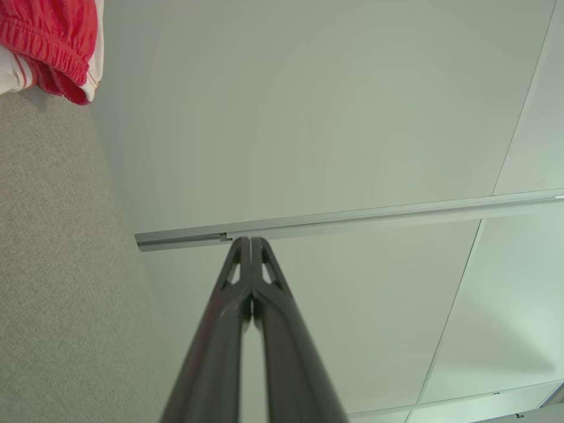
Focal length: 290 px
[request] please estimate depth for the surface at (456, 349)
A. 1178 mm B. 4391 mm C. 2274 mm D. 8479 mm
[reply] A. 1178 mm
[request] Of the two, the surface at (510, 350) and the surface at (350, 59), which is closest to the camera?
A. the surface at (350, 59) B. the surface at (510, 350)
[reply] A. the surface at (350, 59)
[request] Give me the depth of the surface at (139, 270).
A. 688 mm B. 428 mm
[reply] B. 428 mm
[request] How far back from the lens is the surface at (56, 207)?
A. 235 mm B. 1078 mm C. 391 mm D. 649 mm
[reply] A. 235 mm
[request] Find the distance between the surface at (196, 56) and the surface at (510, 350).
A. 5003 mm B. 1605 mm C. 2834 mm
[reply] B. 1605 mm
[request] what is distance of the surface at (253, 80) to the camera
A. 1242 mm B. 629 mm
[reply] B. 629 mm
[request] From the camera, how far is the surface at (196, 56)?
A. 298 mm B. 585 mm
[reply] B. 585 mm
[request] From the surface at (56, 207), how far is the surface at (350, 59)?
A. 624 mm B. 1107 mm
[reply] A. 624 mm
